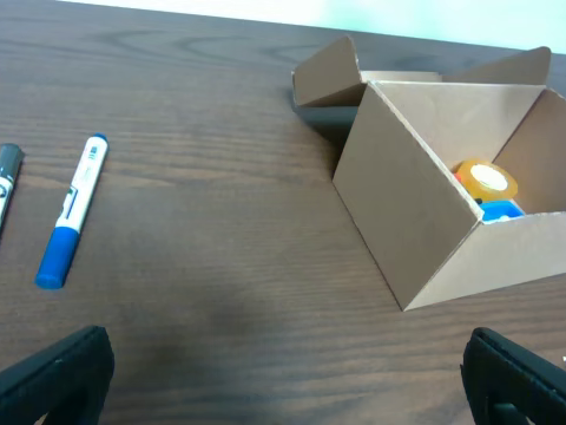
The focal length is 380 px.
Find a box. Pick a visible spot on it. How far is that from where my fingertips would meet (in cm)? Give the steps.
Where the fingertips would meet: pixel (280, 349), depth ≈ 9.5 cm
Box: pixel (429, 124), depth ≈ 34.3 cm
Ahead = object depth - fingertip depth = 34.3 - 9.5 = 24.8 cm
Right of the fingertips ≈ 13.2 cm
Down from the fingertips ≈ -11.4 cm
Distance = √(ahead² + right² + down²) = √(24.8² + 13.2² + (-11.4)²) = 30.3 cm
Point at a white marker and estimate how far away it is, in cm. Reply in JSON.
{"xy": [65, 235], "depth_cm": 24.1}
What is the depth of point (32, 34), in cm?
42.5
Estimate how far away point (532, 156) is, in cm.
35.6
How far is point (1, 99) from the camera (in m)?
0.339
